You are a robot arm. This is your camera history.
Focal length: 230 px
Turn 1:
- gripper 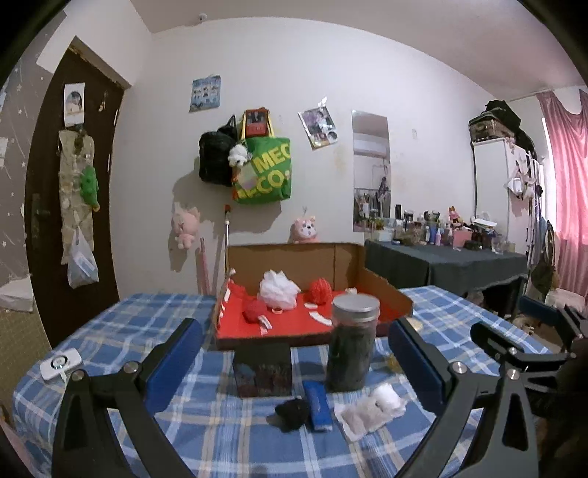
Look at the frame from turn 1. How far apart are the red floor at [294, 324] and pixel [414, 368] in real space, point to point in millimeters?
382

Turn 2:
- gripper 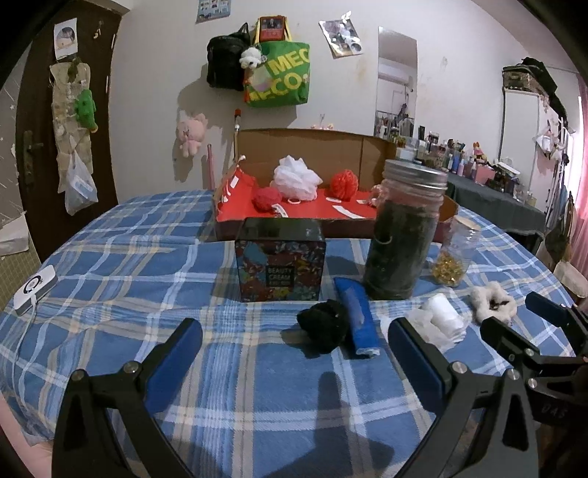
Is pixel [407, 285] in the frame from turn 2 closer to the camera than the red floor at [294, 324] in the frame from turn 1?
Yes.

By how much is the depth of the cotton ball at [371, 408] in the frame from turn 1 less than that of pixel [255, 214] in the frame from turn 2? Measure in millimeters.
141

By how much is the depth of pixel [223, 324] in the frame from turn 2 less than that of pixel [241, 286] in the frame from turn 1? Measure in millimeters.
404

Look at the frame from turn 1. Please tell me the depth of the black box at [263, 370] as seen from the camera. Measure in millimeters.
233

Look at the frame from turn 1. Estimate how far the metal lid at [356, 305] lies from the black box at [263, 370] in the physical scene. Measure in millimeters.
130

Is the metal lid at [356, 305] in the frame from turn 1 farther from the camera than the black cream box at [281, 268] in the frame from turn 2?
Yes.

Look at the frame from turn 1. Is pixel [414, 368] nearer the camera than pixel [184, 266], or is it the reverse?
pixel [414, 368]

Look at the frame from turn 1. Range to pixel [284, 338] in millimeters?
334

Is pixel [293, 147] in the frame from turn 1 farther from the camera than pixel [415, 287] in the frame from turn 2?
Yes.

